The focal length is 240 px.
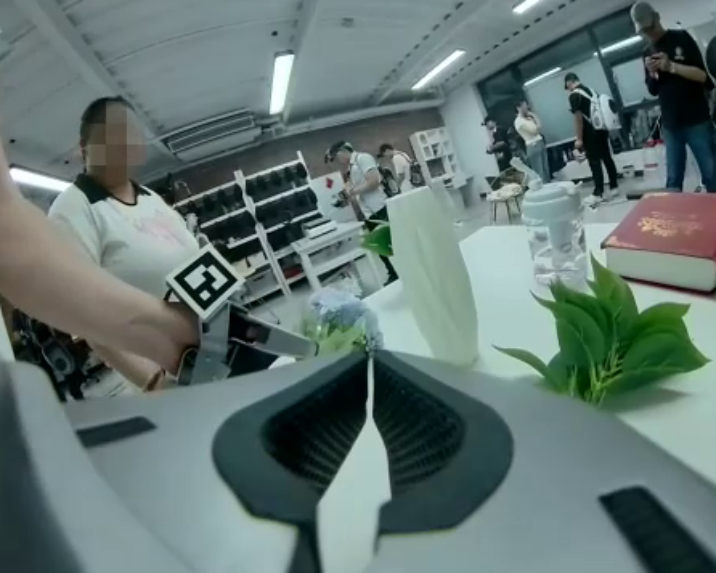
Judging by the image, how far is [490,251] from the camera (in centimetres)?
53.0

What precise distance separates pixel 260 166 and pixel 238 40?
6.795ft

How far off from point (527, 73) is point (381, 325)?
535.5 cm

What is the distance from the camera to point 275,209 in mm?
3548

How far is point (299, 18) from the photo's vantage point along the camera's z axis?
144.4 centimetres

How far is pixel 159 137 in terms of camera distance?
234.7 cm

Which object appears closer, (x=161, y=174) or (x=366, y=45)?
(x=366, y=45)

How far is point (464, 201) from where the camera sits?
467.1cm

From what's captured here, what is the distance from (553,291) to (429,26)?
389.4 centimetres

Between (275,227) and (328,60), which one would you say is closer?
(328,60)

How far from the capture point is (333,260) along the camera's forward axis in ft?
6.732

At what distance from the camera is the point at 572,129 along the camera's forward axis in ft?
8.677

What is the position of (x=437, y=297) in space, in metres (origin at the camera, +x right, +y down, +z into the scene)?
(0.078, 0.013, 0.234)

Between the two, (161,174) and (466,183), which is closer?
(161,174)

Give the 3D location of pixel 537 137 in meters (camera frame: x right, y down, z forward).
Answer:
(2.496, -1.973, 2.422)

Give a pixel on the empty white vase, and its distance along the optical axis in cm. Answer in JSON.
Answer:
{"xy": [435, 275], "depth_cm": 22.5}

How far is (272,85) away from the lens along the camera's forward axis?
208.4 cm

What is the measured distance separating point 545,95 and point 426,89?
7.647 ft
